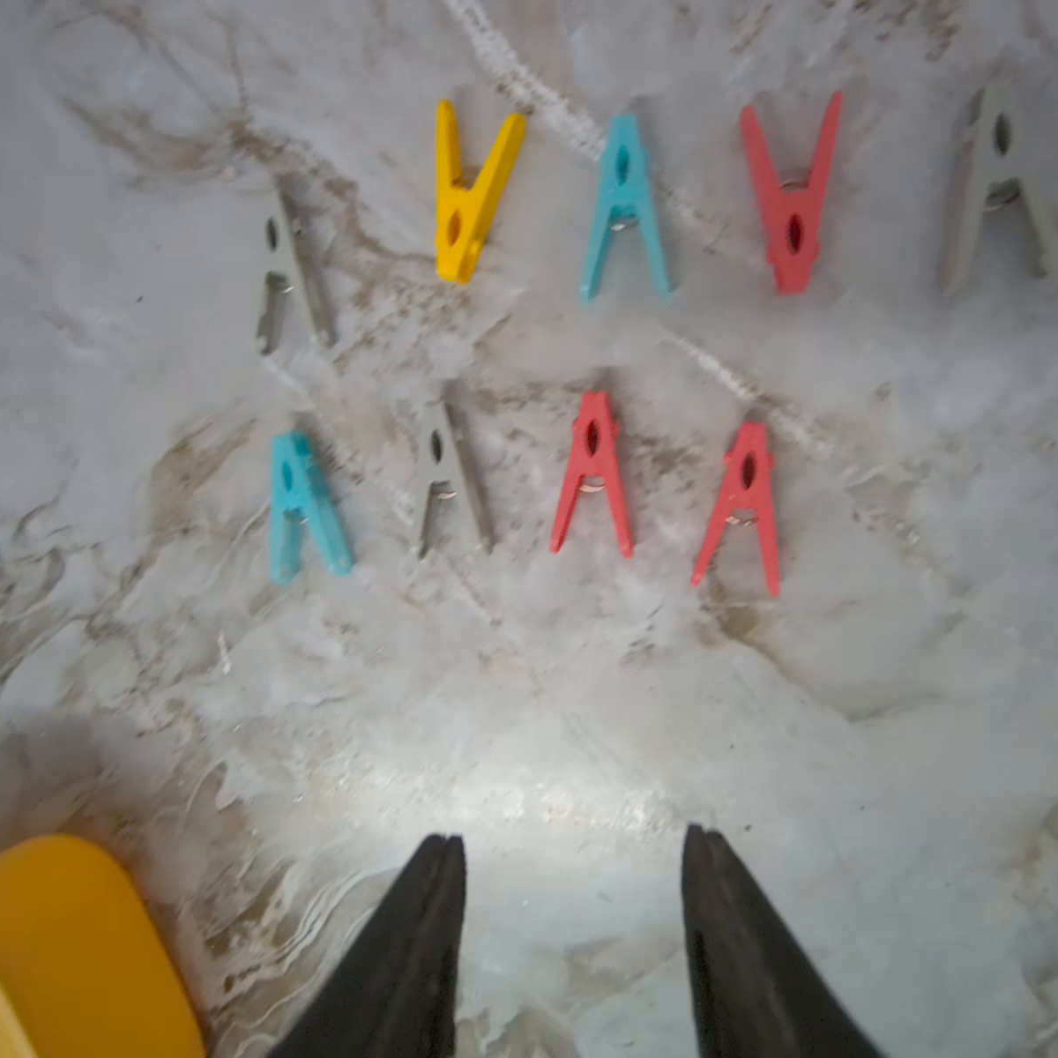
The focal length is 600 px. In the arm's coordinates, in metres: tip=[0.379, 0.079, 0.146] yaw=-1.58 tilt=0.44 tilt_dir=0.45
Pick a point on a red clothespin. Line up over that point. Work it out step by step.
Red clothespin: pixel (791, 211)
Going straight down, the gripper lands at: (650, 645)
Error right in the image ≈ 0.043 m
Error up in the image ≈ 0.136 m
Image right, in the arm's axes = (cos(yaw), sin(yaw)) = (cos(-1.58), sin(-1.58)) = (-0.009, -1.000)
Image up, in the arm's axes = (-sin(yaw), cos(yaw)) = (1.000, -0.009)
Move = error right · image right + error up · image up = 0.043 · (-0.009, -1.000) + 0.136 · (1.000, -0.009) = (0.136, -0.044) m
Target = tip + move = (0.379, 0.079) + (0.136, -0.044) = (0.515, 0.035) m
Distance to move = √(0.136² + (-0.044)²) = 0.143 m
Lined up before the move (within 0.02 m)? 0.143 ≥ 0.02, so no
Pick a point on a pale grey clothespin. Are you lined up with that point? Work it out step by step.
Pale grey clothespin: pixel (291, 277)
Going straight down, the gripper lands at: (650, 645)
Error right in the image ≈ -0.134 m
Error up in the image ≈ 0.126 m
Image right, in the arm's axes = (cos(yaw), sin(yaw)) = (cos(-1.58), sin(-1.58)) = (-0.009, -1.000)
Image up, in the arm's axes = (-sin(yaw), cos(yaw)) = (1.000, -0.009)
Move = error right · image right + error up · image up = -0.134 · (-0.009, -1.000) + 0.126 · (1.000, -0.009) = (0.127, 0.133) m
Target = tip + move = (0.379, 0.079) + (0.127, 0.133) = (0.506, 0.212) m
Distance to move = √(0.127² + 0.133²) = 0.184 m
Lined up (within 0.02 m)? 0.184 ≥ 0.02, so no
